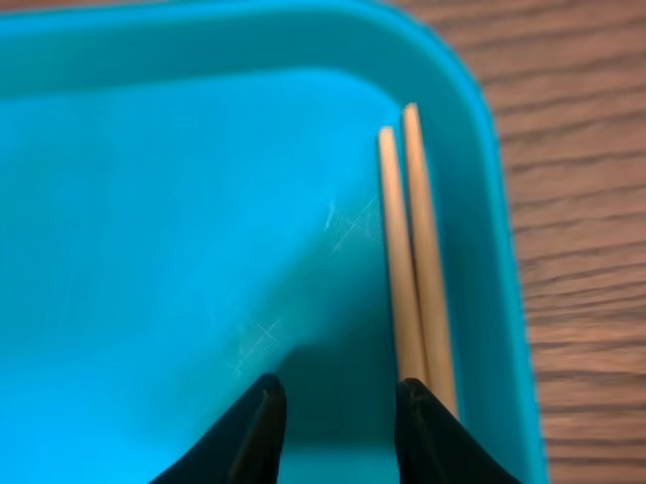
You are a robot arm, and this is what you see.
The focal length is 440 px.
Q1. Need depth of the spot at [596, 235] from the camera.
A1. 12.3 centimeters.

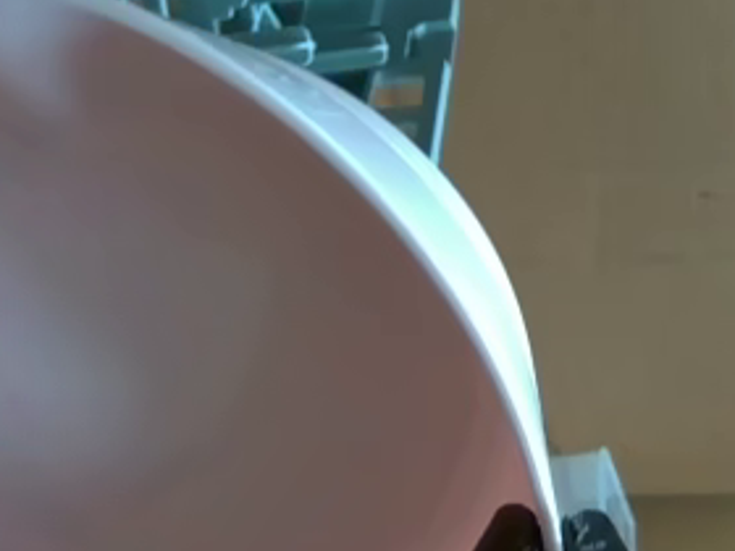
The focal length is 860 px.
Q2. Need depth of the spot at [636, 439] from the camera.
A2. 113.2 centimeters.

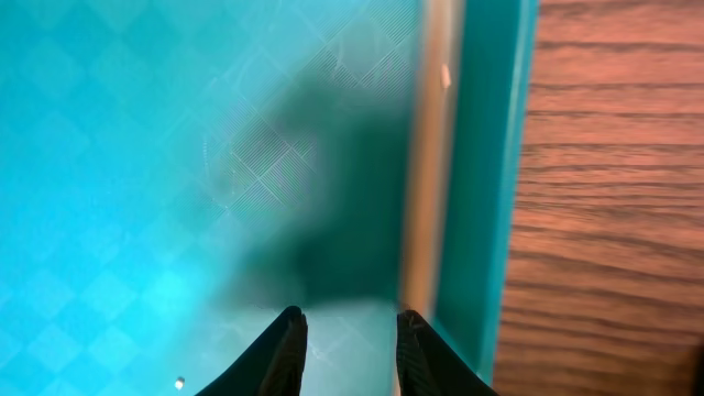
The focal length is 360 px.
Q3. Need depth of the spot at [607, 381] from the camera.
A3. 11.6 centimeters.

